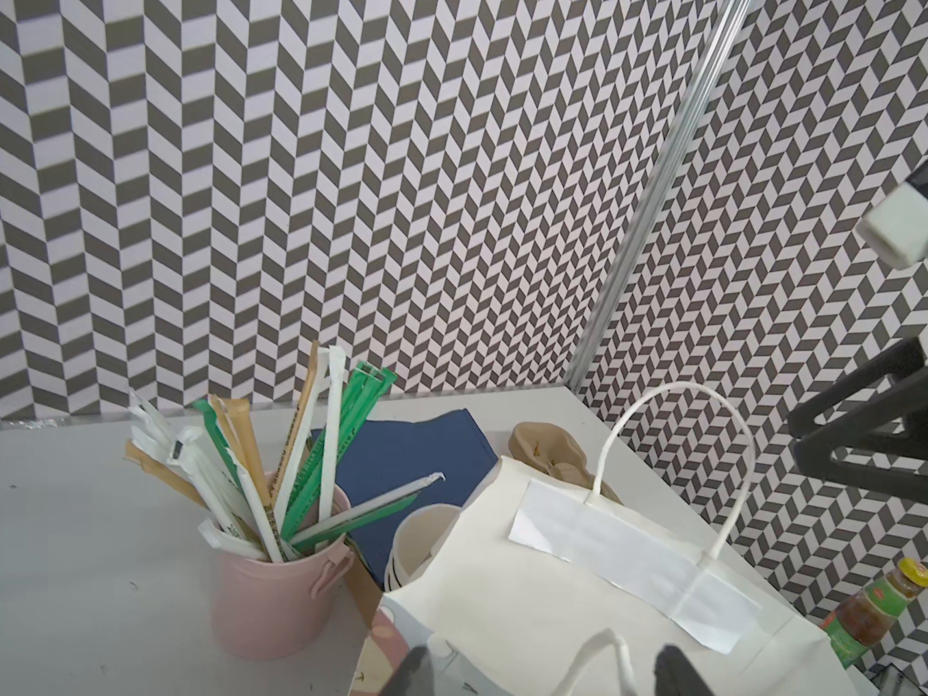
The gripper's remaining advance to be level with the pink cup at pixel (274,603) is 184 mm.
Relative to the jaws, the side-to-side position of the pink cup at pixel (274,603) is 189 mm to the left.
